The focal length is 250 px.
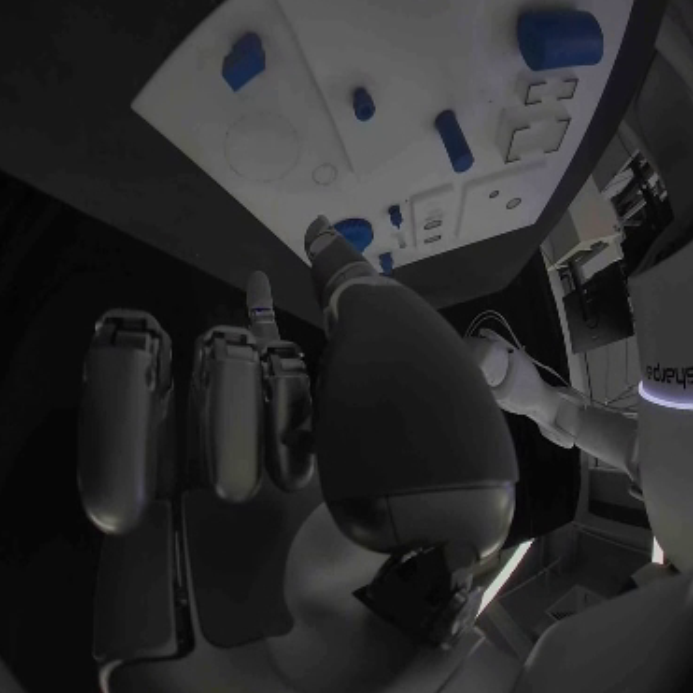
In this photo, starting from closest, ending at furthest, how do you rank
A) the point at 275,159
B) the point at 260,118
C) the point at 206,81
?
the point at 206,81 < the point at 260,118 < the point at 275,159

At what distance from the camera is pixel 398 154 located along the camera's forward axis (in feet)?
0.627

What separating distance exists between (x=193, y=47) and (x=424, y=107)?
163 mm

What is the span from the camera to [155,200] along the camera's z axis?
18.3 cm

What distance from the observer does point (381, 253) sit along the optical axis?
36.3cm

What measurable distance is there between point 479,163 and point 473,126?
0.051 m

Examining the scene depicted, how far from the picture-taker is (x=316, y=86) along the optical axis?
0.130 meters

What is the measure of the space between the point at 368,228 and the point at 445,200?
0.096 meters

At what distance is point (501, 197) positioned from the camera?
0.265 m

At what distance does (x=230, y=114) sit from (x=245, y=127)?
1.5 cm

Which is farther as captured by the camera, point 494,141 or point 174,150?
point 494,141

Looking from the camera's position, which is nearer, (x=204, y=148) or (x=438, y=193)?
(x=204, y=148)

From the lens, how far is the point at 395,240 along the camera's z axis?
1.104 ft

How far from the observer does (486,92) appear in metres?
0.143

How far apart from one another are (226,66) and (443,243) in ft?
1.146

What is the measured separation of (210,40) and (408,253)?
1.115ft

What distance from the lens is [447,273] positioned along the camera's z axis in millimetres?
496

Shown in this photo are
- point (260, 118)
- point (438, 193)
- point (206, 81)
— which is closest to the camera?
point (206, 81)

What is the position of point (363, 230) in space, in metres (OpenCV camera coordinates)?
(0.022, -0.108, 0.284)

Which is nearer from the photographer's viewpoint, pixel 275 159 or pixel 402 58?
pixel 402 58

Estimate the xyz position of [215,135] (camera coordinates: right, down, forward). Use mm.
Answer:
(-96, -128, 146)

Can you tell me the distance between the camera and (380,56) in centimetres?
11.5

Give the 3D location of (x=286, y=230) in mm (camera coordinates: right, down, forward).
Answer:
(-69, -108, 276)
